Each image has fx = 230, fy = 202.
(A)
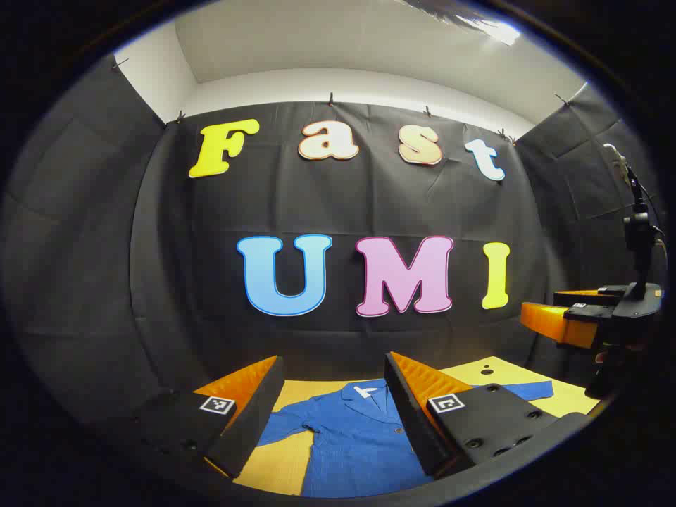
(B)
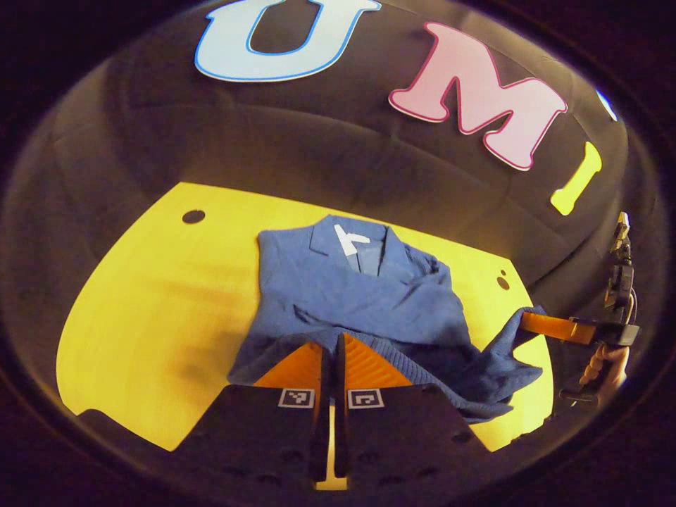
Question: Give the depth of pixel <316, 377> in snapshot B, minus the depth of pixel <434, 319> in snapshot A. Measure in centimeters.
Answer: -62.2 centimetres

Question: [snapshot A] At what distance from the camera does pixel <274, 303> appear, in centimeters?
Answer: 67.0 centimetres

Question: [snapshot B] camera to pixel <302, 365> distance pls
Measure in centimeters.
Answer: 10.0 centimetres

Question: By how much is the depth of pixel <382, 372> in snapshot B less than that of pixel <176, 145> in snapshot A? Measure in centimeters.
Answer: 56.0 centimetres

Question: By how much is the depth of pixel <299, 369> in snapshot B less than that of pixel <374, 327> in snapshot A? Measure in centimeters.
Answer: 60.3 centimetres

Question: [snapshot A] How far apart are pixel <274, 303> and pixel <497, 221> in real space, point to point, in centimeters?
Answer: 86.6 centimetres

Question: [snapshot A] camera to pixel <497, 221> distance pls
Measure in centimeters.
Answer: 69.2 centimetres

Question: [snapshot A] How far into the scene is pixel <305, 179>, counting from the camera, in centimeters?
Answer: 68.9 centimetres

